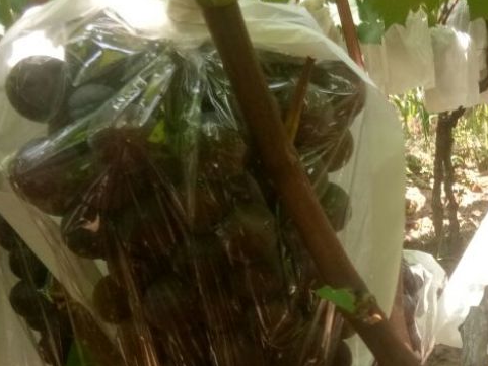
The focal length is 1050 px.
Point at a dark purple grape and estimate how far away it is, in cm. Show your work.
Location: (38, 87)
Edges: (27, 118), (47, 57)
Span in pixels = √((47 − 27)² + (118 − 57)²) = 64 px
Real span ≈ 2.7 cm
Depth = focal length × real span ÷ span in pixels = 1050 × 2.7 ÷ 64 = 44.3 cm
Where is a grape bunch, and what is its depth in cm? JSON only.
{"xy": [194, 237], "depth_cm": 44.1}
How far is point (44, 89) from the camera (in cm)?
44.1
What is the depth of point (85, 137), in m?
0.428
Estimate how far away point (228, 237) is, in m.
0.433
